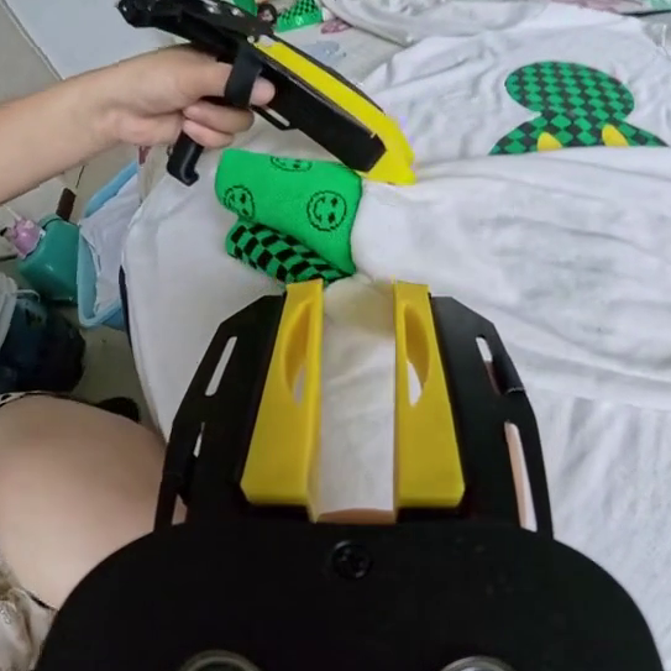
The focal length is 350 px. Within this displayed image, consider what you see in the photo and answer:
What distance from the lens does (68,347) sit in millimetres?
1322

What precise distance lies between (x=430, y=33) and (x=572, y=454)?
67.1 centimetres

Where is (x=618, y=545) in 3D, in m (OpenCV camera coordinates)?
(0.177, 0.142, 0.157)

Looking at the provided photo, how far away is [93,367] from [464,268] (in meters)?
1.685

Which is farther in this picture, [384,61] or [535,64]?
[384,61]

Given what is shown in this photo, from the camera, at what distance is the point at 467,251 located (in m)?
0.272

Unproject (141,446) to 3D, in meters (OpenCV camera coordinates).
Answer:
(-0.175, 0.103, 0.283)

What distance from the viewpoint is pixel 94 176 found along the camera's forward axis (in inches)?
94.99

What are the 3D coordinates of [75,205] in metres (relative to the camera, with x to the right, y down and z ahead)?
(-2.164, -0.998, 2.305)

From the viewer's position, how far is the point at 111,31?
197.8 cm

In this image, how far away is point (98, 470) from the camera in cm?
23.0

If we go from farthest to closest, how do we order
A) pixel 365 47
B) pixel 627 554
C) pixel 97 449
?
1. pixel 365 47
2. pixel 97 449
3. pixel 627 554

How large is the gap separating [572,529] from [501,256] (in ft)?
0.692

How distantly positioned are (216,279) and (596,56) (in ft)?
2.065

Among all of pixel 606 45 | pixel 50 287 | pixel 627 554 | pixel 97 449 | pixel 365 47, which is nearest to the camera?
pixel 627 554

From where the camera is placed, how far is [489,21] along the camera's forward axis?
43.4 centimetres

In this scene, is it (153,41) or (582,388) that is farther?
(153,41)

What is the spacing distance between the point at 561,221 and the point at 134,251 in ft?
1.740

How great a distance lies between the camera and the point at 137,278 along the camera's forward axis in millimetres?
420

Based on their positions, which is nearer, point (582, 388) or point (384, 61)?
point (582, 388)

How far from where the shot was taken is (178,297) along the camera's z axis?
0.366 meters

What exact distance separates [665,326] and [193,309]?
0.429 m

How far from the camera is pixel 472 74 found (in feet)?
1.228
